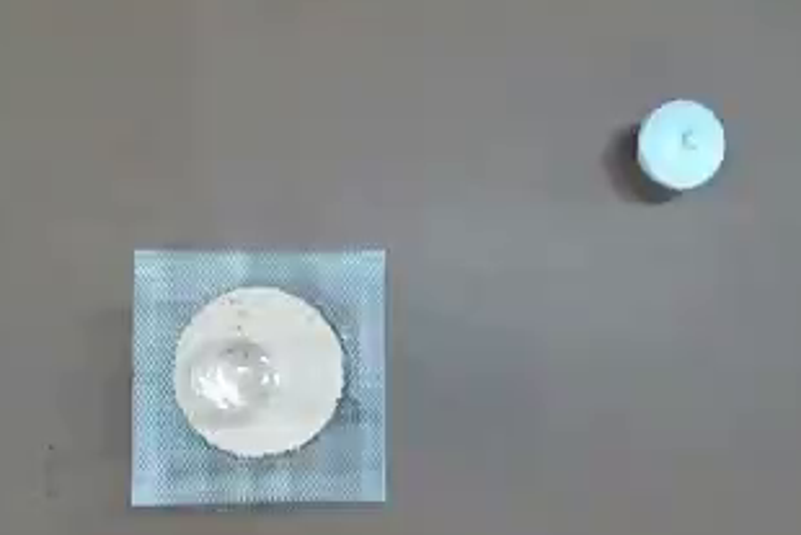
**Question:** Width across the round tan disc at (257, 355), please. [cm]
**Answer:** 8.2

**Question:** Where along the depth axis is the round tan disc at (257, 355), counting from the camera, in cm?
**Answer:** 49.0

